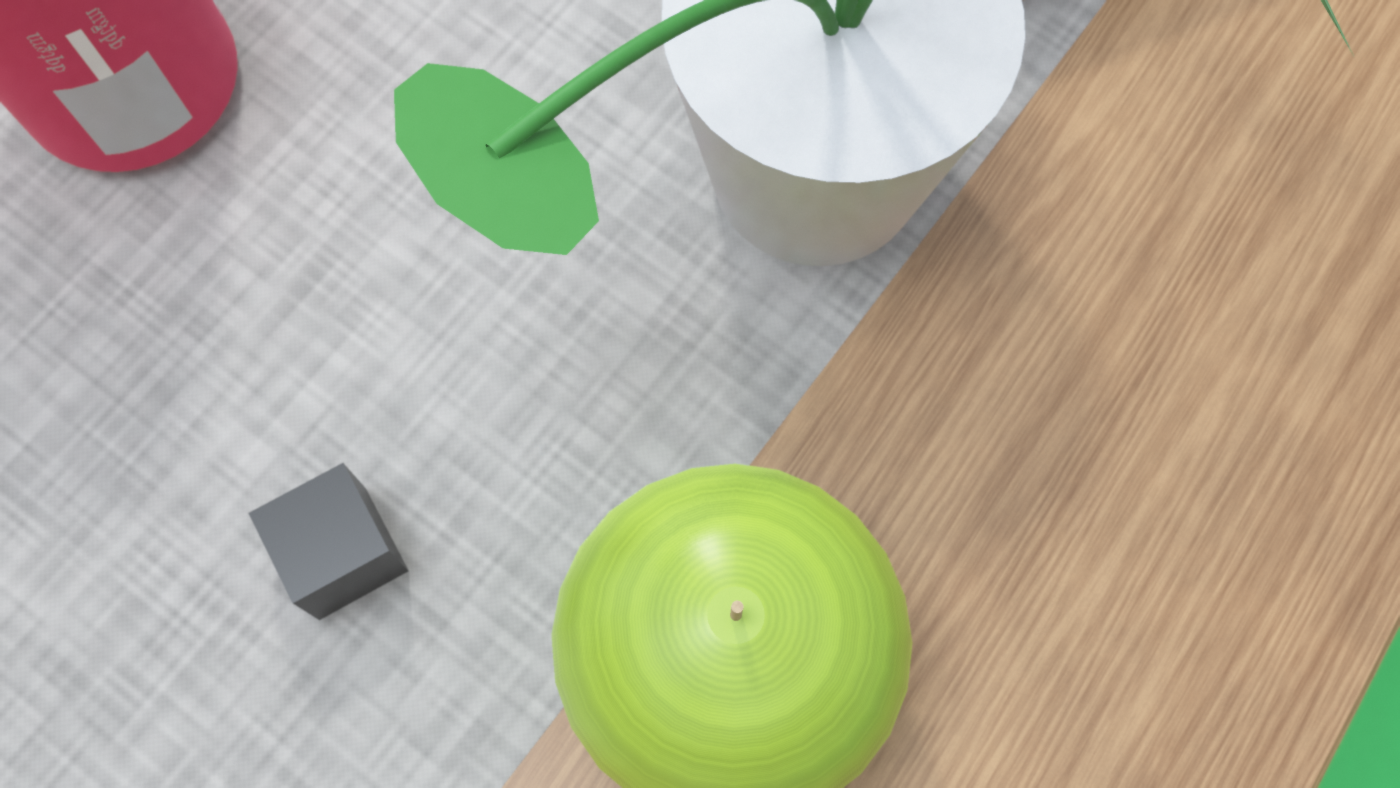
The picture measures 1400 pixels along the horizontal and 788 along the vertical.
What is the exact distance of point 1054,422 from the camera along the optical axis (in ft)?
1.28

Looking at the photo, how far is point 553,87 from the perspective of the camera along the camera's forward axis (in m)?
0.42

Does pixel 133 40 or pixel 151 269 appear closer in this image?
pixel 133 40

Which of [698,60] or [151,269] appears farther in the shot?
[151,269]

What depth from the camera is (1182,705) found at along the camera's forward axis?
1.200ft

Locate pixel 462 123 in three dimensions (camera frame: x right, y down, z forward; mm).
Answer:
(-44, -51, 264)

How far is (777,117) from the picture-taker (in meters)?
0.33

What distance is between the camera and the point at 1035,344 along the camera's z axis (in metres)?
0.40

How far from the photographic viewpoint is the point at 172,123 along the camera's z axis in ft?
1.29

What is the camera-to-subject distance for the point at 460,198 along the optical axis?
24.9 cm

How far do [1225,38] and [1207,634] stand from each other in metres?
0.18

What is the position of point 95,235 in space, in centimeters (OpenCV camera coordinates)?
(-17.4, -4.6, 40.6)

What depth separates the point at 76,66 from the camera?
0.35 meters

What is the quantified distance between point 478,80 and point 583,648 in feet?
0.40

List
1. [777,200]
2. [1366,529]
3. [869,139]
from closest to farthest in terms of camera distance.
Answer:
1. [869,139]
2. [777,200]
3. [1366,529]

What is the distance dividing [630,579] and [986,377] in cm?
13.9

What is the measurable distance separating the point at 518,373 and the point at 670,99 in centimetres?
9.6
